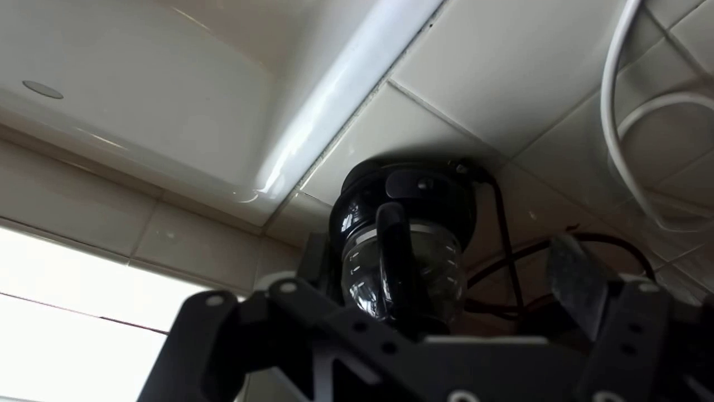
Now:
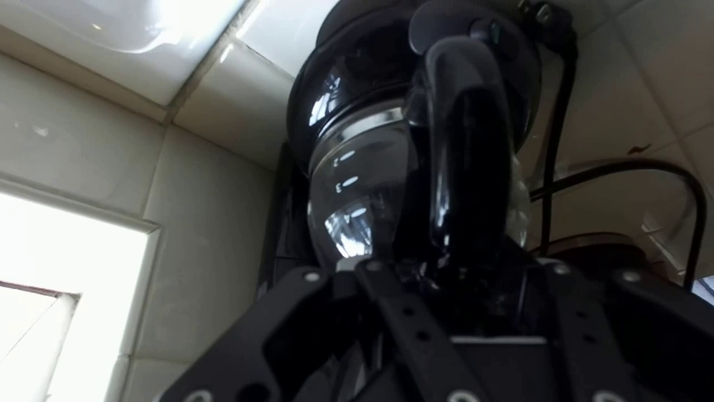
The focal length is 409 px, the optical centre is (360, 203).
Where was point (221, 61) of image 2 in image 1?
[291, 202]
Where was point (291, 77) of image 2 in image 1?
[331, 206]
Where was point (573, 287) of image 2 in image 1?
on the gripper
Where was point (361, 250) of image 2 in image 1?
[364, 304]
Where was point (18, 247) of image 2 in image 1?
hidden
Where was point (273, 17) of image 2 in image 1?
[318, 179]
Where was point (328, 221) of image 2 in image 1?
[351, 289]
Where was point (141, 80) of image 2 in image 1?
[249, 214]
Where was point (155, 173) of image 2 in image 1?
[257, 266]
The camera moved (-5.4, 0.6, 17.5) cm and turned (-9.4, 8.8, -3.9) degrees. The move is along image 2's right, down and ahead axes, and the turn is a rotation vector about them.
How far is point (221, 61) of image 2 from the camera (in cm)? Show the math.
Same point in image 1: (291, 202)
Lens distortion: small
Corrected for the turn = (291, 202) rotated by (9.4, -8.8, 3.9) degrees = (225, 126)
Disparity in y = 126 - 61 = 65 px
Pixels from centre = 126 - 203 = -77 px
Depth = (focal length * move down - pixels from centre * move ahead) / disparity = (409 * 0.6 - (-77) * 17.5) / 65 = (245.4 - (-1347.5)) / 65 = 1592.9 / 65 = 24.5 cm
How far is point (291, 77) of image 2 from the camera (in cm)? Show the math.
Same point in image 1: (331, 206)
Lens distortion: small
Corrected for the turn = (331, 206) rotated by (9.4, -8.8, 3.9) degrees = (268, 133)
Disparity in y = 133 - 77 = 56 px
Pixels from centre = 133 - 203 = -70 px
Depth = (focal length * move down - pixels from centre * move ahead) / disparity = (409 * 0.6 - (-70) * 17.5) / 56 = (245.4 - (-1225)) / 56 = 1470.4 / 56 = 26.3 cm
